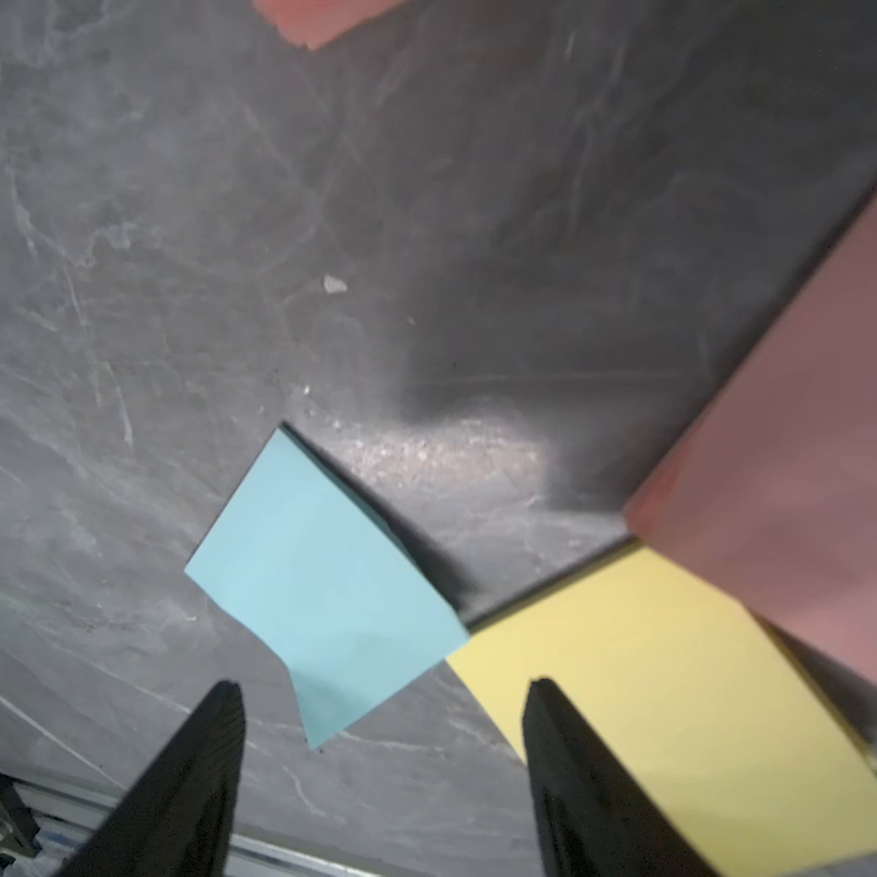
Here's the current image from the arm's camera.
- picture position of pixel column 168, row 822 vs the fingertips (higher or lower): Lower.
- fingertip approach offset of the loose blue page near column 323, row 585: 5.6 cm.
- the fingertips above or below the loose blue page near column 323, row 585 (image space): Below.
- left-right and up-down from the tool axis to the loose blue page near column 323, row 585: Left by 1.6 cm, then down by 2.4 cm.
